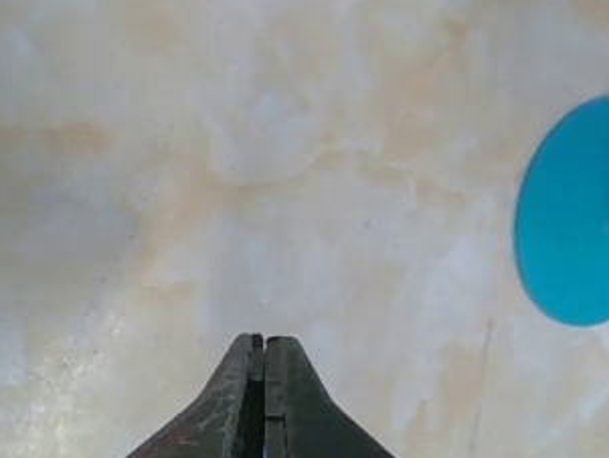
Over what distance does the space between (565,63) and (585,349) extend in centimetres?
9.6

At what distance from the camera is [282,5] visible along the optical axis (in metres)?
0.193

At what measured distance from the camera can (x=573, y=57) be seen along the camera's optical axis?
241 millimetres

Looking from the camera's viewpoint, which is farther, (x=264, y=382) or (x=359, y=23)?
(x=359, y=23)

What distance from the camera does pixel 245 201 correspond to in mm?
198

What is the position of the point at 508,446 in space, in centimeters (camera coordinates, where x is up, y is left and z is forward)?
(-7.1, -6.7, 26.0)

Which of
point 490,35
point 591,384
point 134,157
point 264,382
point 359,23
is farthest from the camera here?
point 591,384

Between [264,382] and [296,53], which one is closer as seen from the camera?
[264,382]

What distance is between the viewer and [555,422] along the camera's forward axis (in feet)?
0.880

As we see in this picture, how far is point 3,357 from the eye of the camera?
0.581 feet

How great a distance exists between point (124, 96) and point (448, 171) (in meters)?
0.095

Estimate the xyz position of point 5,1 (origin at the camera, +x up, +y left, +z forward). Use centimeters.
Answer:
(4.7, 6.2, 16.3)

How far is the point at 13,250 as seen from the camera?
174 mm

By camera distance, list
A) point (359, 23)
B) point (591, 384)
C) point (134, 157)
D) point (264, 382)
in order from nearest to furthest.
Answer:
1. point (264, 382)
2. point (134, 157)
3. point (359, 23)
4. point (591, 384)

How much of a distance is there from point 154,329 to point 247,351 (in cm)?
6.7

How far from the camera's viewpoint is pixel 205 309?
199 millimetres

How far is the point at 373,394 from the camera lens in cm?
22.9

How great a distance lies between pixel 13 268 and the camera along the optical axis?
17.4 centimetres

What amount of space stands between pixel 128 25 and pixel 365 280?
9.3 cm

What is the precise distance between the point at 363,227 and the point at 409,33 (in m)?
0.053

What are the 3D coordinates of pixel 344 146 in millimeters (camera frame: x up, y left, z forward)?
(21, -11, 209)

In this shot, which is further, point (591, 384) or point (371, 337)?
point (591, 384)
